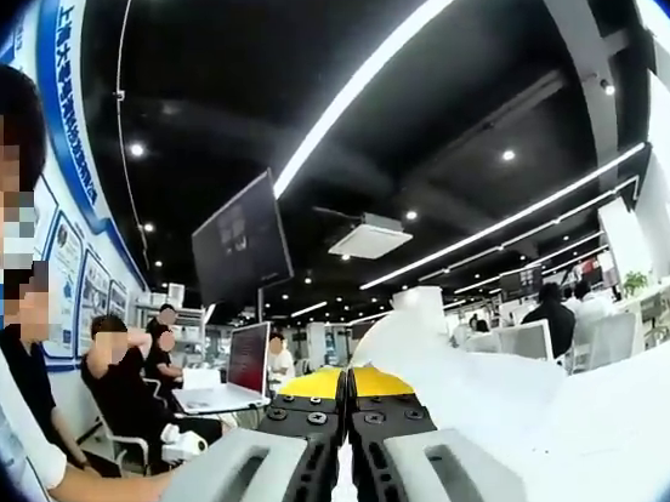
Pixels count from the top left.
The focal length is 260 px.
Judge whether point [313, 193] lies more than 1.6 m away from the camera. True or false? True
If I'm looking through this camera, how far away is point [228, 261]? (Unit: m) 0.9 m
Work out how far point [420, 245] is from the camera's viewpoint. (Unit: m) 4.6 m
How far is point [313, 193] from point [296, 240]? (Unit: m) 1.3 m
Checking: how far is point [453, 193] from my camera right now? (Unit: m) 3.2 m
Roughly how far is point [420, 245] from point [453, 193] in the actual scene? (Unit: m) 1.6 m
Can you tell how far point [378, 189] is from the camera? (Unit: m) 3.2 m
